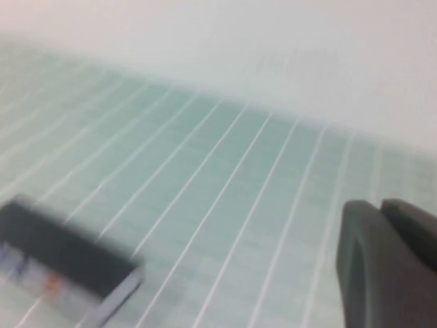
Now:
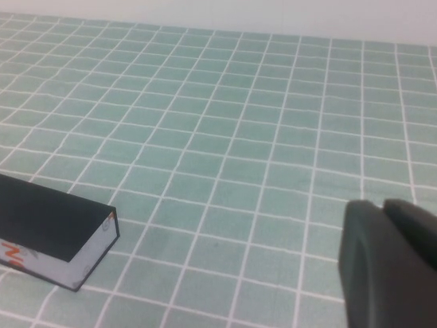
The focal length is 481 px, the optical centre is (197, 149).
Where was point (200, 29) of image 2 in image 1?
[232, 100]
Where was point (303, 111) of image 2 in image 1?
[316, 195]
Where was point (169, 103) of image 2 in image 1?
[196, 166]
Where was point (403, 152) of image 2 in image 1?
hidden
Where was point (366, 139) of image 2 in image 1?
hidden
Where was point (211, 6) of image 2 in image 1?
[245, 82]
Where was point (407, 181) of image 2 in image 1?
hidden
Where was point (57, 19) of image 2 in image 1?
[105, 67]
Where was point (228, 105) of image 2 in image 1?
[250, 177]
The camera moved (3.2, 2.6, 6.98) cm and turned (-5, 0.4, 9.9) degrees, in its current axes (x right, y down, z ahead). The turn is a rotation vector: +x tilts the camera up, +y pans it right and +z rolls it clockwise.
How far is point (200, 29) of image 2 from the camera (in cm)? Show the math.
In image 1: (232, 100)
Lens distortion: small
Without the rotation = (232, 100) rotated by (5, -0.4, -9.9) degrees = (216, 52)
Disparity in y = 52 - 29 = 23 px
Pixels from centre = 52 - 149 = -97 px
Depth = (focal length * move down - pixels from centre * move ahead) / disparity = (481 * 2.6 - (-97) * 6.98) / 23 = (1250.6 - (-677.06)) / 23 = 1927.66 / 23 = 83.8 cm
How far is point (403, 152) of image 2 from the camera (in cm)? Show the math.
In image 1: hidden, so can't triangulate
Depth: about 56.1 cm
